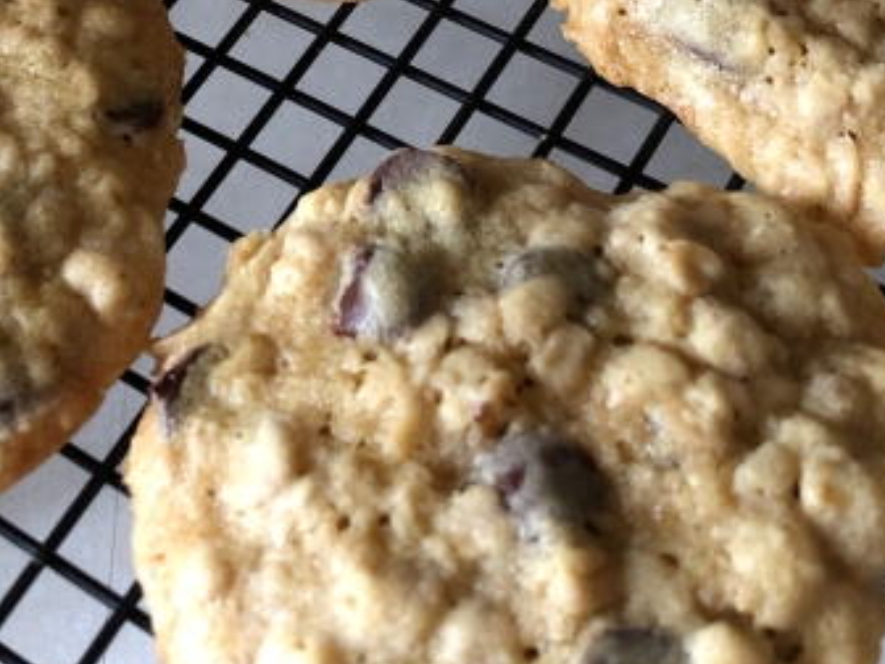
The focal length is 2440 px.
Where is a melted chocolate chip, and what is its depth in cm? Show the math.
Location: (546, 480)
Edge pixels: (483, 457), (607, 501)
Span in pixels = √((607 - 483)² + (501 - 457)²) = 132 px
Physical span ≈ 1.1 cm
Depth = focal length × physical span / span in pixels = 2440 × 1.1 / 132 = 20.3 cm
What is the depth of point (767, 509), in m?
0.209
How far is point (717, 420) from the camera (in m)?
0.212
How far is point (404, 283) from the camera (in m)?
0.223
